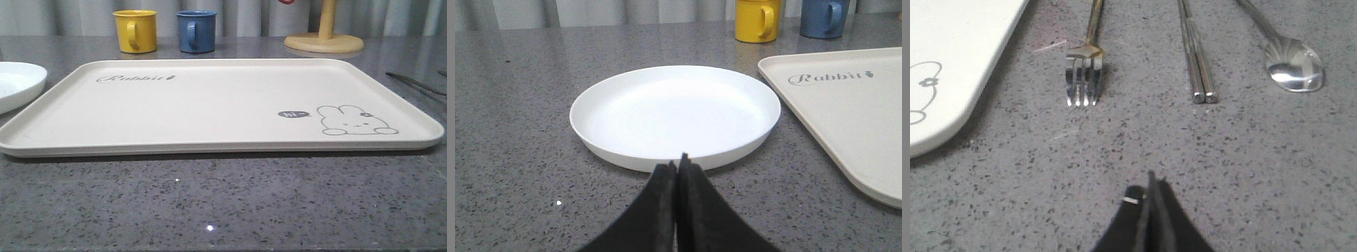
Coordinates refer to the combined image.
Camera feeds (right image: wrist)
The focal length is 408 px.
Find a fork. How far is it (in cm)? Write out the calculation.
Position in the image: (1088, 55)
Edges: (1068, 49), (1101, 50)
Span in pixels = √((1101 - 1068)² + (50 - 49)²) = 33 px
Real span ≈ 2.2 cm
Depth = focal length × real span / span in pixels = 408 × 2.2 / 33 = 27.2 cm
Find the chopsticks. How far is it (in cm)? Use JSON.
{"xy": [1195, 51], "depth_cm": 28.5}
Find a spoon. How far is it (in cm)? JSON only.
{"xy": [1278, 38], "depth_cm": 30.4}
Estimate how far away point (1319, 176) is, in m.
0.19
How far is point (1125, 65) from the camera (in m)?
0.28
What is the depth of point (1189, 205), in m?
0.18
